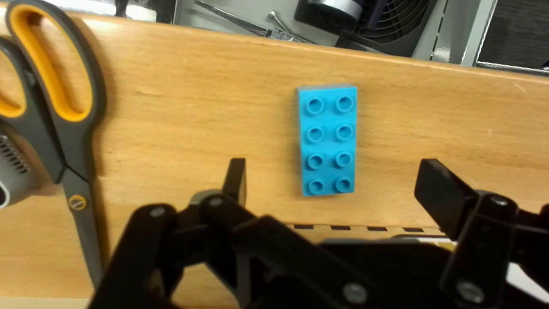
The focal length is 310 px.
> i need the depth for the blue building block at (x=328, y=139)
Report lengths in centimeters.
around 20.8 centimeters
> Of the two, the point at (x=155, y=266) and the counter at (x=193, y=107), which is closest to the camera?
the point at (x=155, y=266)
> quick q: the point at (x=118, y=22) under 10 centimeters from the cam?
no
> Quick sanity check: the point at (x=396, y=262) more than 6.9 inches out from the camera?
no
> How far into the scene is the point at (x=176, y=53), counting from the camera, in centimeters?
around 20.4 centimeters
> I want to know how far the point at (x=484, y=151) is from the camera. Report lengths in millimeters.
around 227 millimeters
